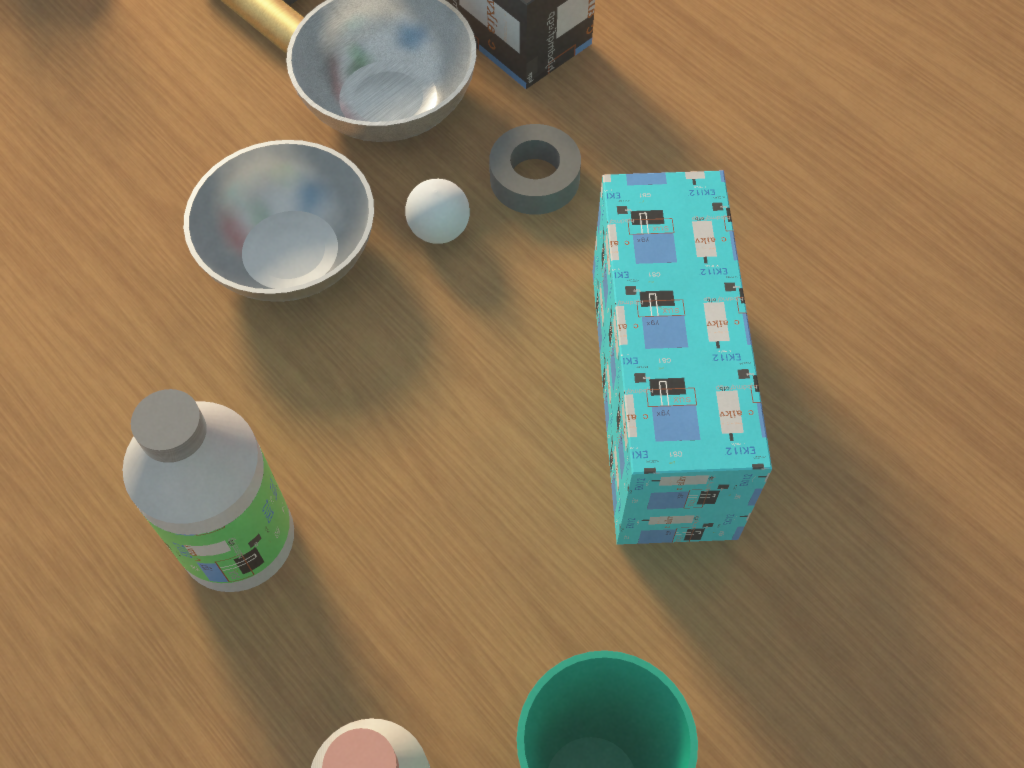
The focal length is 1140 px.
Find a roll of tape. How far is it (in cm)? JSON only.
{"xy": [540, 148], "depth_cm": 74.2}
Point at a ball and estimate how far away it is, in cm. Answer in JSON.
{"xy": [437, 211], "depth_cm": 68.8}
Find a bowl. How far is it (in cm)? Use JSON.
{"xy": [382, 65], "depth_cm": 78.6}
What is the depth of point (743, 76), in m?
0.786
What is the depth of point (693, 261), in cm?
59.7
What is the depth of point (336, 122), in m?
0.714
